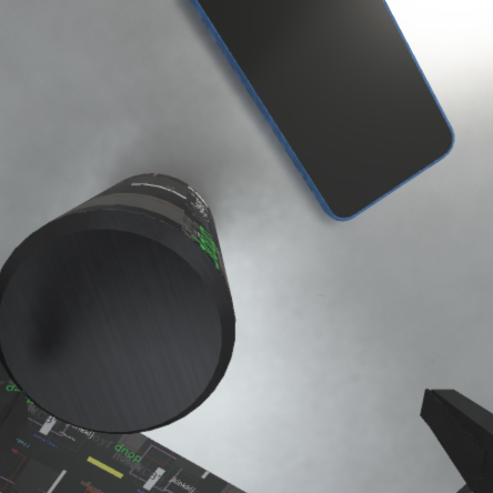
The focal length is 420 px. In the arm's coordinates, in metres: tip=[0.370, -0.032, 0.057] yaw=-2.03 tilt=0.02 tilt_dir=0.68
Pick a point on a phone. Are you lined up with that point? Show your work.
Phone: pixel (335, 93)
Spot straight below the gripper: (222, 371)
Gap right in the image ≈ 0.059 m
Gap up in the image ≈ 0.082 m
Image right, in the arm's axes = (cos(yaw), sin(yaw)) = (cos(-2.03), sin(-2.03)) = (-0.443, -0.896)
Image up, in the arm's axes = (-sin(yaw), cos(yaw)) = (0.896, -0.443)
Move = gap right · image right + gap up · image up = 0.059 · (-0.443, -0.896) + 0.082 · (0.896, -0.443) = (0.047, -0.089) m
Goal = tip + move = (0.370, -0.032) + (0.047, -0.089) = (0.417, -0.121) m
Length of the move = √(0.047² + (-0.089)²) = 0.101 m
Lined up (within 0.02 m)? 0.101 ≥ 0.02, so no
